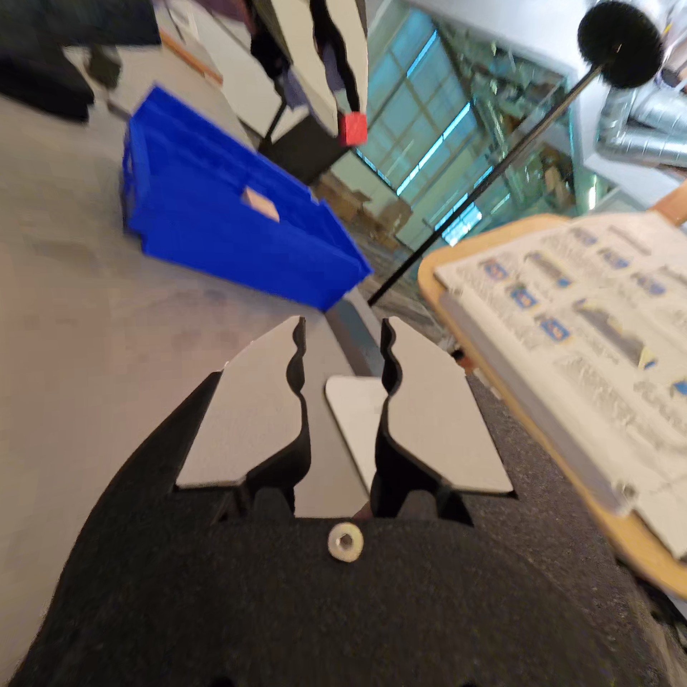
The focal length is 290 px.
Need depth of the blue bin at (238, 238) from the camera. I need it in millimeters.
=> about 313 mm
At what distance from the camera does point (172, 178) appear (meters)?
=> about 0.243 m
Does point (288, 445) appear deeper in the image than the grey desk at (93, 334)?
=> no
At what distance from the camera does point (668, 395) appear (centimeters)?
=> about 24.4 cm
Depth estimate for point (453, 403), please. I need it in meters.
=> about 0.082 m
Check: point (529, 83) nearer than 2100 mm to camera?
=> no
